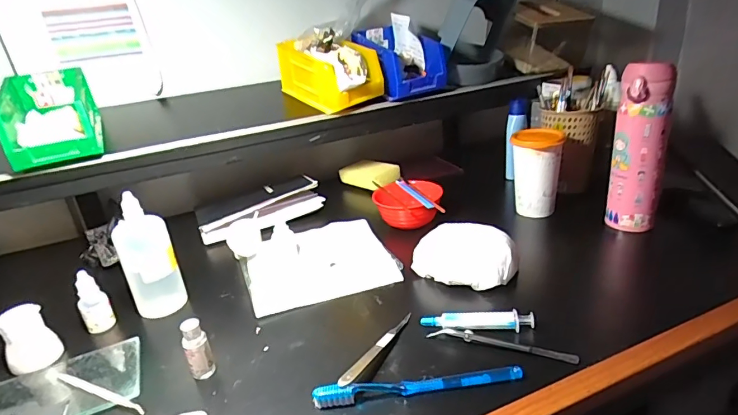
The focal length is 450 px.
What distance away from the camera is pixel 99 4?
0.704 m

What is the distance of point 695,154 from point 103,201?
3.124 feet

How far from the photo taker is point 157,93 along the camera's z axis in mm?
790

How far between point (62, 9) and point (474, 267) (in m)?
0.727

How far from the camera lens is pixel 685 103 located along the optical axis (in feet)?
3.363

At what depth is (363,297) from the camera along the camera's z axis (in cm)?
54.9

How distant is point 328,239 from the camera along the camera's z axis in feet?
2.190

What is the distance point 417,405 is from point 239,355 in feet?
0.660

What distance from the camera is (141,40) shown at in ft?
2.438

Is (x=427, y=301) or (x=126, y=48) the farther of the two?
(x=126, y=48)

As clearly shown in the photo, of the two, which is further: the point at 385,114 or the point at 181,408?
the point at 385,114

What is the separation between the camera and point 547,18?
772 millimetres

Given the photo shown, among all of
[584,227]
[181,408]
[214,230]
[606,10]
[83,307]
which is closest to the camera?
[181,408]

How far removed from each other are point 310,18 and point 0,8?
18.49 inches

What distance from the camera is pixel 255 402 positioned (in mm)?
421

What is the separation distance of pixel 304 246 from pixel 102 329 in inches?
10.71

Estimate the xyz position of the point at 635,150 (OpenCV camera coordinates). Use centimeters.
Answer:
(33.9, -7.3, 56.8)

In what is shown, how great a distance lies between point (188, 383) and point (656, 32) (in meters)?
1.143

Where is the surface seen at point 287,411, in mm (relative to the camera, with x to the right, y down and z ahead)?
(-74, 186, 407)

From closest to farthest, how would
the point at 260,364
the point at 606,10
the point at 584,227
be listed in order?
the point at 260,364
the point at 584,227
the point at 606,10

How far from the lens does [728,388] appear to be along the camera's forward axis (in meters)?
0.502

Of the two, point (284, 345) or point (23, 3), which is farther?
point (23, 3)

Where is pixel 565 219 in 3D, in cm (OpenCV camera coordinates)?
(29.9, 1.8, 67.9)
